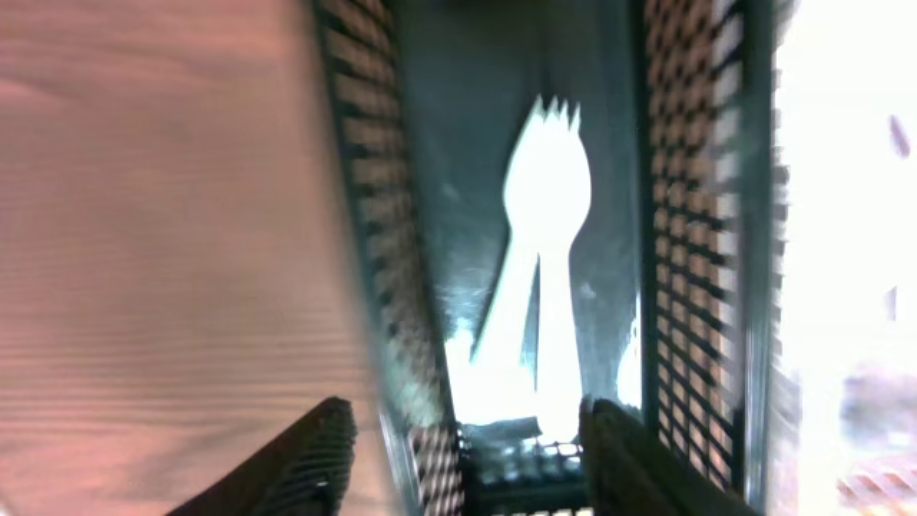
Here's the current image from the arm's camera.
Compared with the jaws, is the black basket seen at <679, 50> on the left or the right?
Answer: Right.
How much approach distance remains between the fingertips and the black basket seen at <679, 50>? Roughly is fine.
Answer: Roughly 12 centimeters.
